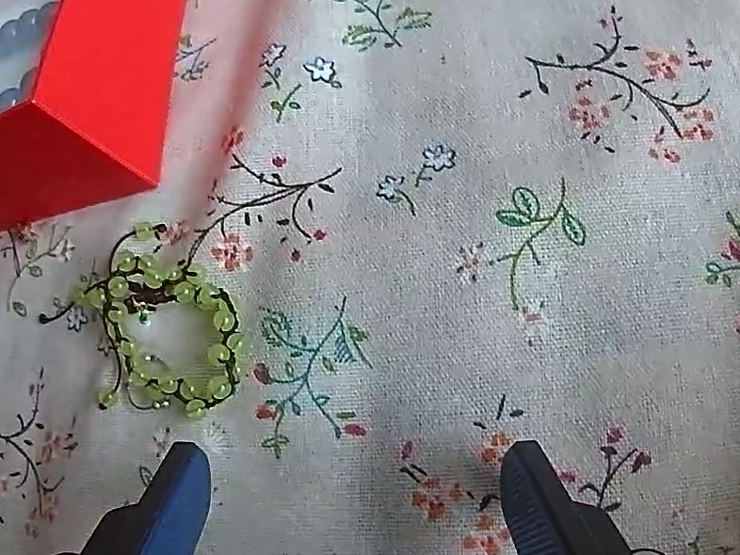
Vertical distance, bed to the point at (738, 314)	0.000 metres
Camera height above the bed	0.134 metres
